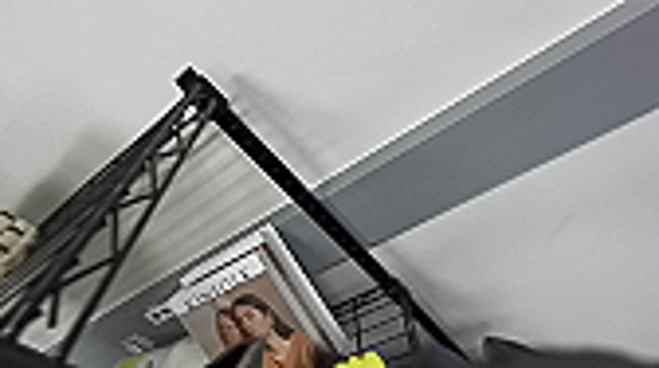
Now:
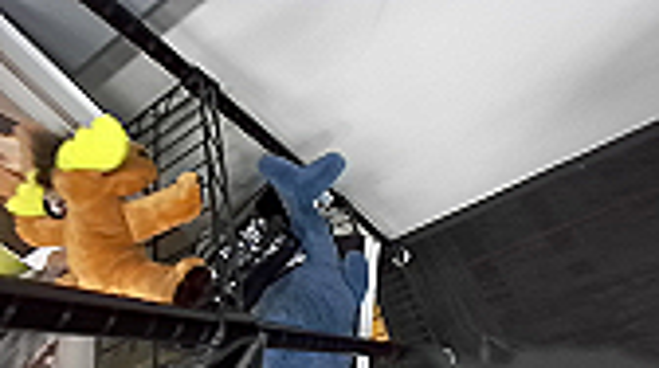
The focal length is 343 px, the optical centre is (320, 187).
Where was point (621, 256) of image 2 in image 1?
out of view
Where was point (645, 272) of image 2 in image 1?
out of view
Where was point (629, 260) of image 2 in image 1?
out of view
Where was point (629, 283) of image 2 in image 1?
out of view
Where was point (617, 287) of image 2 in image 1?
out of view
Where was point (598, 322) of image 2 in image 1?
out of view
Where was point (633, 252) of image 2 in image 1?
out of view
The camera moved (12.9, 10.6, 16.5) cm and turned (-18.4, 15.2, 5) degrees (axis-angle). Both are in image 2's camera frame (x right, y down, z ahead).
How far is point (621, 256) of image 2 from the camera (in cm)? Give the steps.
In image 1: out of view, so can't triangulate
Estimated depth ≈ 95.6 cm
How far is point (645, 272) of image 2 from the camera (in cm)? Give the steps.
In image 1: out of view, so can't triangulate
Estimated depth ≈ 91.8 cm
